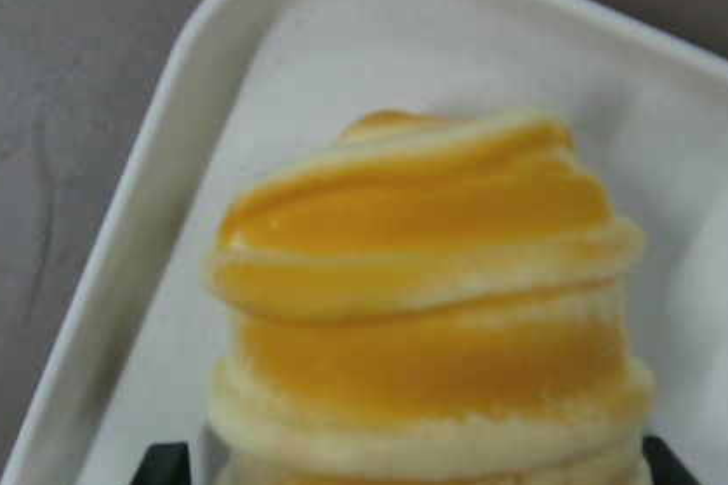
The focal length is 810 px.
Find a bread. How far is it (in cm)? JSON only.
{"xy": [424, 332], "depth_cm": 10.1}
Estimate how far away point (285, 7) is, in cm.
13.6
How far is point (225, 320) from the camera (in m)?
0.146
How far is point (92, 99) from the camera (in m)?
0.145
